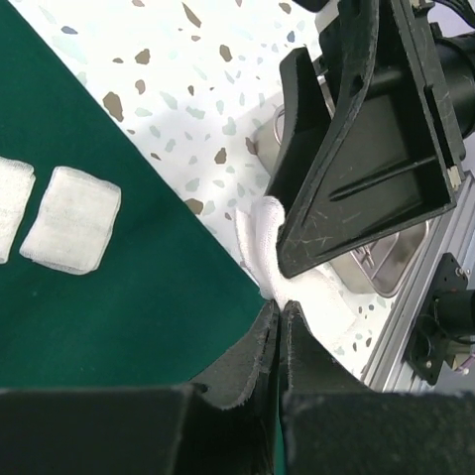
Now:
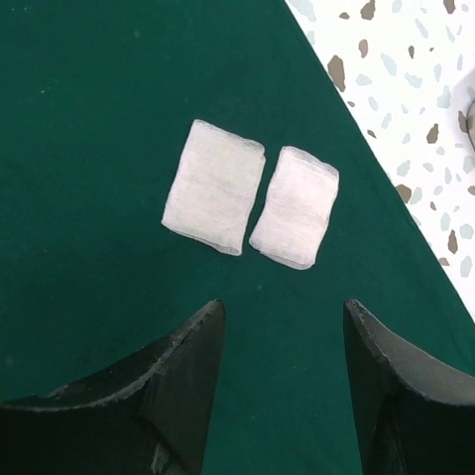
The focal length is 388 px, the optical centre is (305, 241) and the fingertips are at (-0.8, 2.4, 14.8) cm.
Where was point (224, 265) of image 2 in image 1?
out of view
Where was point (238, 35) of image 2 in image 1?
out of view
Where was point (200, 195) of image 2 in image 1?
out of view
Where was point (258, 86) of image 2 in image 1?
[24, 115]
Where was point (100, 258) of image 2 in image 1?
out of view
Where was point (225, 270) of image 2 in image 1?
out of view
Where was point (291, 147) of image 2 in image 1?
[64, 167]
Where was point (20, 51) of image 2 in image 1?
out of view
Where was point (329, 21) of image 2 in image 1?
[102, 64]
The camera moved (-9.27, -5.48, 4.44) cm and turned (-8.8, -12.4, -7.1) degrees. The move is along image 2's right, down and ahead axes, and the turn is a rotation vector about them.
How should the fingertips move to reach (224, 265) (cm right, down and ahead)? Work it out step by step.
In image 1: out of view, so can't triangulate
Depth ≈ 23.2 cm
Right of the camera = (x - centre x) × depth / focal length = (224 - 305) × 23.2 / 388 = -4.8 cm
Down from the camera = (y - centre y) × depth / focal length = (265 - 241) × 23.2 / 388 = 1.4 cm
Offset = (right, down, depth) - fingertips = (-4.8, 1.4, 23.2) - (-0.8, 2.4, 14.8) = (-4.0, -1.0, 8.4) cm
Is that point where the fingertips would close? no
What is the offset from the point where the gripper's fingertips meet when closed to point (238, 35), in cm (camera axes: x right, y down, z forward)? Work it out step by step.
In image 1: out of view, so can't triangulate
Depth ≈ 23.4 cm
Right of the camera ≈ -4.1 cm
Down from the camera ≈ -12.6 cm
Offset = (right, down, depth) - fingertips = (-4.1, -12.6, 23.4) - (-0.8, 2.4, 14.8) = (-3.3, -15.0, 8.6) cm
Is that point where the fingertips would close? no
